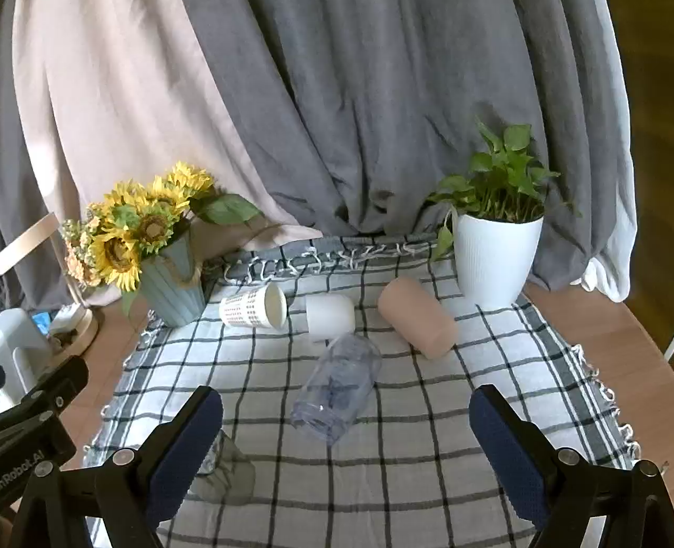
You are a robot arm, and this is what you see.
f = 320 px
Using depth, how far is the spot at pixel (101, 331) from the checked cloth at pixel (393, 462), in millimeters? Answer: 660 mm.
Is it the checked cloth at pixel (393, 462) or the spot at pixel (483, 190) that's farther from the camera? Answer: The spot at pixel (483, 190).
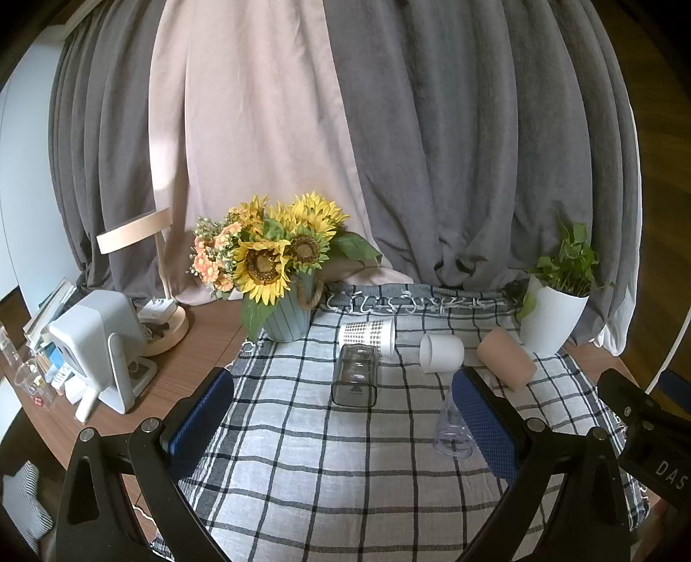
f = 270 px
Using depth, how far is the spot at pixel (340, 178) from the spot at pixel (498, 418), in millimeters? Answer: 467 mm.
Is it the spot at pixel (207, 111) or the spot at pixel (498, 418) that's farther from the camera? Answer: The spot at pixel (207, 111).
